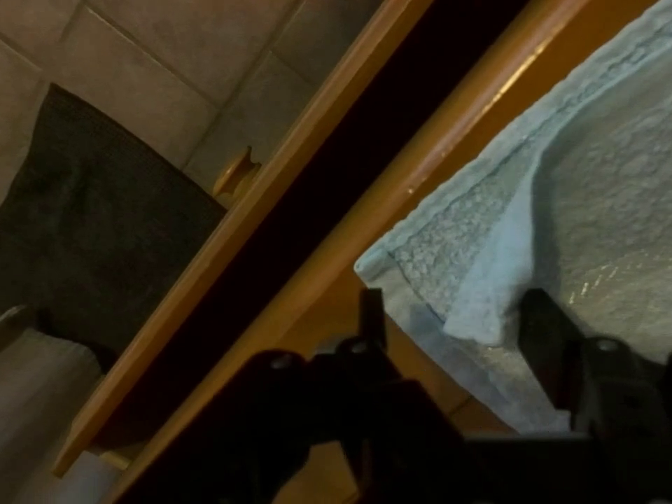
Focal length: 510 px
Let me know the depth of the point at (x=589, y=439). 9.3 centimetres
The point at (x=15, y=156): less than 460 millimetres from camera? no
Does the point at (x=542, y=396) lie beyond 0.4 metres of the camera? no
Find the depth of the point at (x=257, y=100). 105.0 centimetres
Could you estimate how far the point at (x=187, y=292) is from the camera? 34.0 centimetres
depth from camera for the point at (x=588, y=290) 18.7 centimetres
